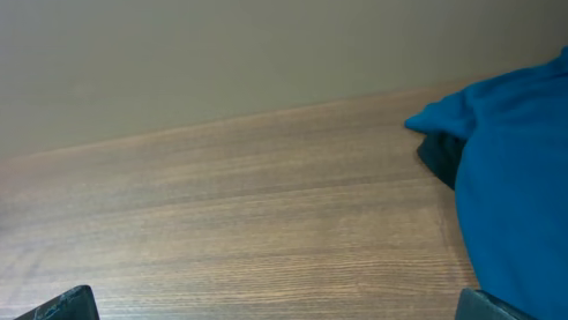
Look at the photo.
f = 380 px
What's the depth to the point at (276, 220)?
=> 39.4 centimeters
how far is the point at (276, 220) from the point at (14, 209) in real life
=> 42.3 centimeters
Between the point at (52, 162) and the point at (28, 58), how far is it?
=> 17.9 centimeters
